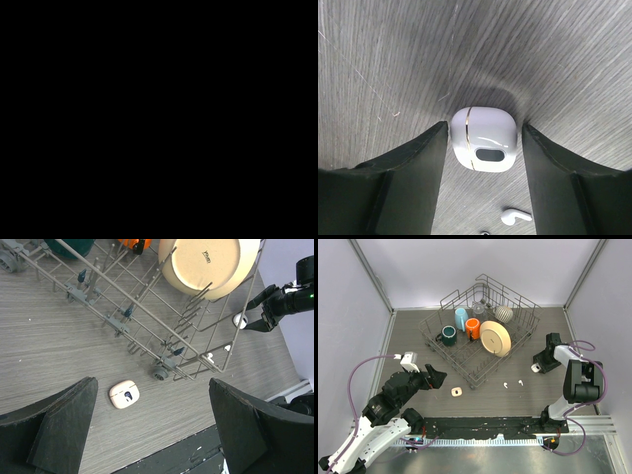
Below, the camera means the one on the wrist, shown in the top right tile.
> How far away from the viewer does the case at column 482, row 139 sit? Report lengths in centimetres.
13 cm or so.
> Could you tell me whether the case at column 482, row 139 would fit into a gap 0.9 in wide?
No.
